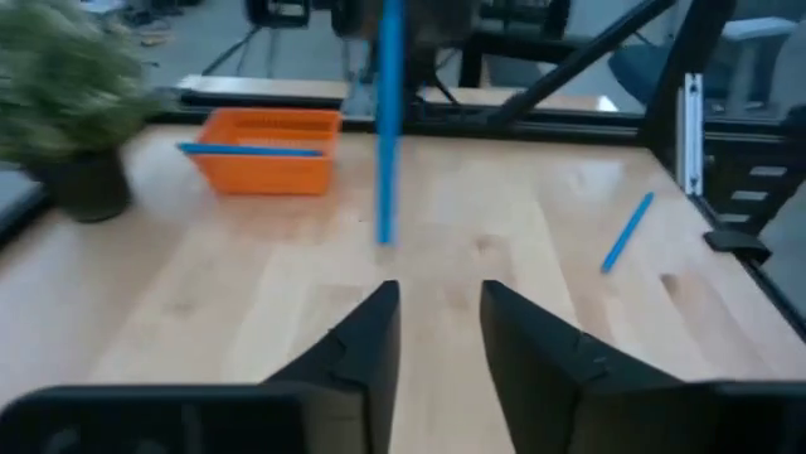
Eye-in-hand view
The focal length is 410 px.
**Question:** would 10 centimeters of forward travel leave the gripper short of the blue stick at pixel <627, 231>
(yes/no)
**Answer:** yes

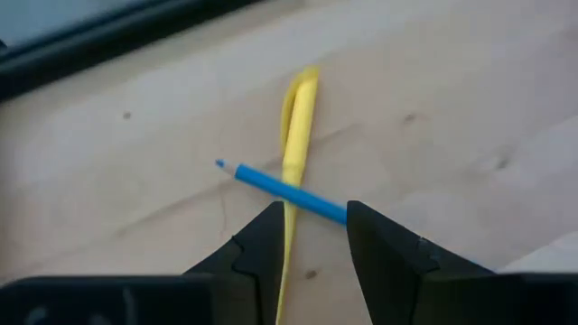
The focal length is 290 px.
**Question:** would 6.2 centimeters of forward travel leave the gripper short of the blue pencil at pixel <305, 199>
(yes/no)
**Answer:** no

